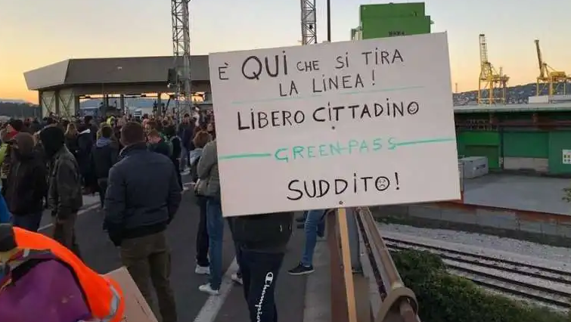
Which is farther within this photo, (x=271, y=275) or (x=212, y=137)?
(x=212, y=137)

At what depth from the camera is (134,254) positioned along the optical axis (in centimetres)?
432

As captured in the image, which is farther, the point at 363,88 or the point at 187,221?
the point at 187,221

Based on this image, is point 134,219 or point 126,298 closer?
point 126,298

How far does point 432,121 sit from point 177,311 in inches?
133

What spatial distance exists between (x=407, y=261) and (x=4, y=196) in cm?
1119

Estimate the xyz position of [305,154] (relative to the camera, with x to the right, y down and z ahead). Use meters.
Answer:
(0.12, -0.04, 3.27)

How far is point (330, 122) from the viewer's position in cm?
327

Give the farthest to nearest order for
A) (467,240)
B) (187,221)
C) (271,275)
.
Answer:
(467,240)
(187,221)
(271,275)

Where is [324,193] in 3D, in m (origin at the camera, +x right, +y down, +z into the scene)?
(0.22, 0.19, 3.25)

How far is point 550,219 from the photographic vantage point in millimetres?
26955

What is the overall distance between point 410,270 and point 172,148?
7.06 m

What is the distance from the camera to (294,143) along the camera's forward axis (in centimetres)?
328

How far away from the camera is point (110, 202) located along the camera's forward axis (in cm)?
420

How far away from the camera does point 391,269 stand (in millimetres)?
3165

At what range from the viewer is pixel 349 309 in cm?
347

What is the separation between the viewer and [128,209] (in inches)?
169

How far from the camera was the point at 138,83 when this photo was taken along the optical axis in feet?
163

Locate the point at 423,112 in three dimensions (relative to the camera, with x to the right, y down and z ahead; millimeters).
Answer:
(794, -280, 3232)

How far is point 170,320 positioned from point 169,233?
164 inches

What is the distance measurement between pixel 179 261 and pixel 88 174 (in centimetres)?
382

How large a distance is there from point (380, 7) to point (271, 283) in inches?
1333

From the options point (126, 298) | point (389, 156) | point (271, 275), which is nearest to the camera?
point (126, 298)
